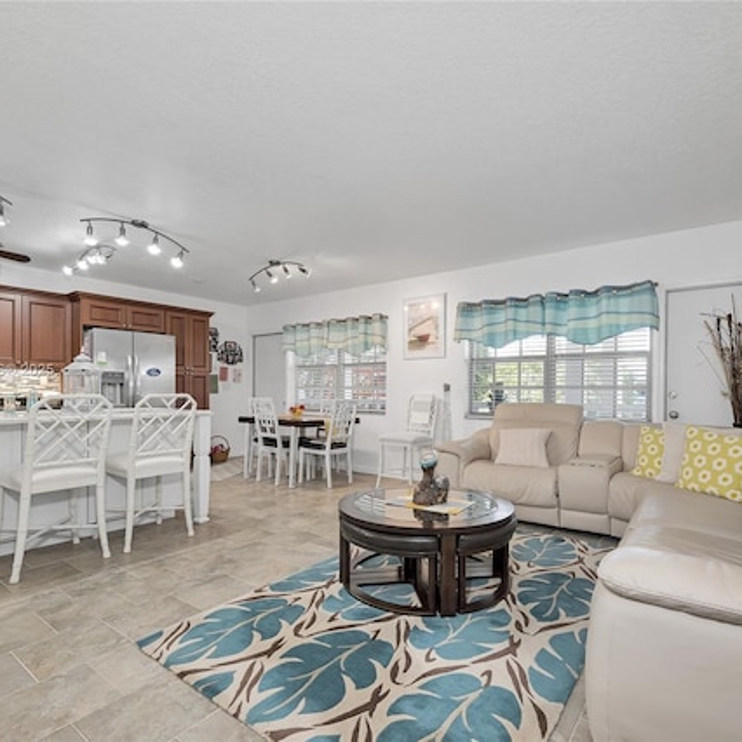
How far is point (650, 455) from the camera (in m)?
3.488
